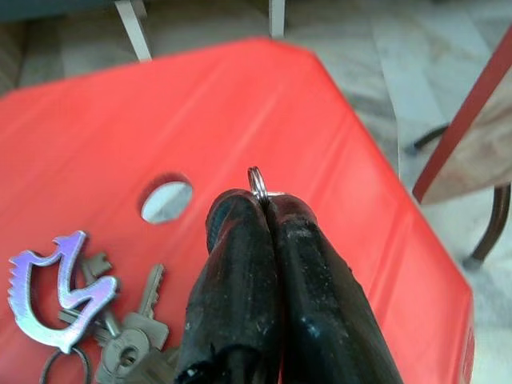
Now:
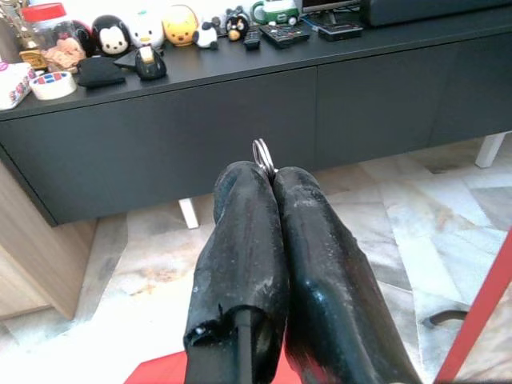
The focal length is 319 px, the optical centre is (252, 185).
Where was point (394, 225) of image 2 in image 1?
[383, 56]
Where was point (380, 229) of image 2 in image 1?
[366, 61]
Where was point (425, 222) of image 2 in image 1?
[418, 53]
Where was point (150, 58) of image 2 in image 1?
out of view
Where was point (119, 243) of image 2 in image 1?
[53, 80]
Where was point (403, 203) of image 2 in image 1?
[395, 34]
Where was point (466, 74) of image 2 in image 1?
out of view
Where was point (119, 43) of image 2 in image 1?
out of view
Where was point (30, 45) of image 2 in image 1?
out of view
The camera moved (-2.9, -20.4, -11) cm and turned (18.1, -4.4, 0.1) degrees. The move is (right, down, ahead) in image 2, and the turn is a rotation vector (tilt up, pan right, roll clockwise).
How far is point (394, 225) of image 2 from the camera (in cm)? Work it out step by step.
Same point in image 1: (383, 56)
Lens distortion: small
Without the rotation = (383, 56) rotated by (-18.1, 4.4, -0.1) degrees = (402, 161)
Parallax in y = 161 - 225 = -64 px
Pixels from centre = 161 - 185 = -24 px
Depth = (focal length * move down - pixels from centre * move ahead) / parallax = (319 * (-20.4) - (-24) * (-11)) / (-64) = (-6507.6 - 264) / (-64) = -6771.6 / (-64) = 105.8 cm
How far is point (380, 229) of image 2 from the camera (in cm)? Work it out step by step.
Same point in image 1: (366, 61)
Lens distortion: small
Without the rotation = (366, 61) rotated by (-18.1, 4.4, -0.1) degrees = (386, 165)
Parallax in y = 165 - 229 = -64 px
Pixels from centre = 165 - 185 = -20 px
Depth = (focal length * move down - pixels from centre * move ahead) / parallax = (319 * (-20.4) - (-20) * (-11)) / (-64) = (-6507.6 - 220) / (-64) = -6727.6 / (-64) = 105.1 cm
